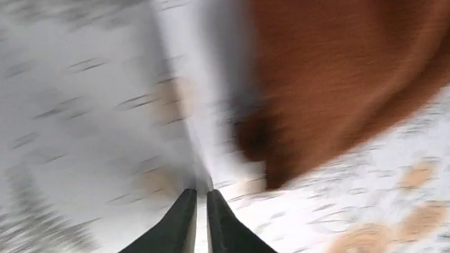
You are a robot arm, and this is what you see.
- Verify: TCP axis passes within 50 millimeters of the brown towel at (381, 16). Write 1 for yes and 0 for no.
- 0
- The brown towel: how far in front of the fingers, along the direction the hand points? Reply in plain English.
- 39 millimeters from the fingertips.
